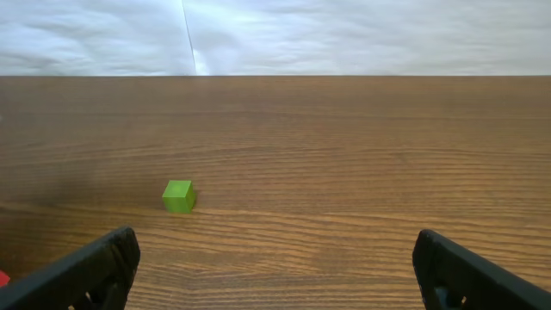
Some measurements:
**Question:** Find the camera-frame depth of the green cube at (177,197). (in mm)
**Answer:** Roughly 315 mm.

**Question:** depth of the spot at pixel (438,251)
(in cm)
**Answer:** 8.4 cm or so.

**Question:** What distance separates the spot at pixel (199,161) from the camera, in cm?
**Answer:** The depth is 40.1 cm.

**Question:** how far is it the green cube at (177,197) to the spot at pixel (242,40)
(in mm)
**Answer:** Approximately 402 mm.

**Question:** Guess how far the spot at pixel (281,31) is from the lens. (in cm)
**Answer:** Maybe 57.4 cm.

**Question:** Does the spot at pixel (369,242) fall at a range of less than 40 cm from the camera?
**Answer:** yep

